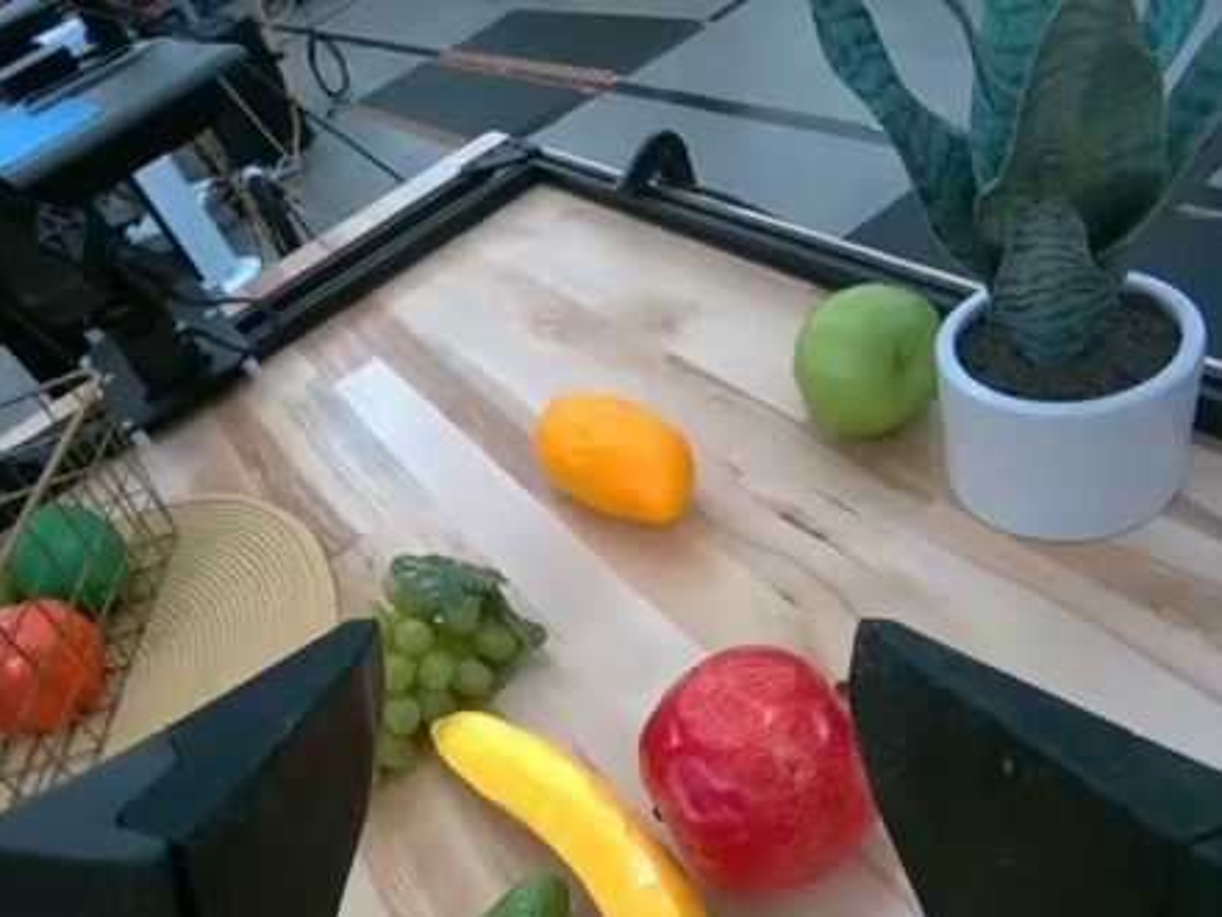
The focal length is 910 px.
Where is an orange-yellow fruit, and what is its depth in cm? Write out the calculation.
Position in the image: (617, 459)
Opposite edges: (597, 507), (632, 401)
Apparent span = √((632 - 597)² + (507 - 401)²) = 112 px
Actual span ≈ 5.7 cm
Distance = focal length × actual span / apparent span = 910 × 5.7 / 112 = 46.3 cm
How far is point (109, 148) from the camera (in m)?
1.047
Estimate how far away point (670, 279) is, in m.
0.631
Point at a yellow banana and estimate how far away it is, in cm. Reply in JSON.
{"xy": [512, 765], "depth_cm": 35.8}
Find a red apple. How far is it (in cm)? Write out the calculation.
Position in the image: (754, 776)
Opposite edges: (704, 663), (812, 879)
Apparent span = √((812 - 704)² + (879 - 663)²) = 241 px
Actual span ≈ 7.6 cm
Distance = focal length × actual span / apparent span = 910 × 7.6 / 241 = 28.7 cm
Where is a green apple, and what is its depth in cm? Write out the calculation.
Position in the image: (865, 357)
Opposite edges: (860, 436), (872, 283)
Apparent span = √((872 - 860)² + (436 - 283)²) = 153 px
Actual span ≈ 7.3 cm
Distance = focal length × actual span / apparent span = 910 × 7.3 / 153 = 43.4 cm
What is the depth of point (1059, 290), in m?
0.317
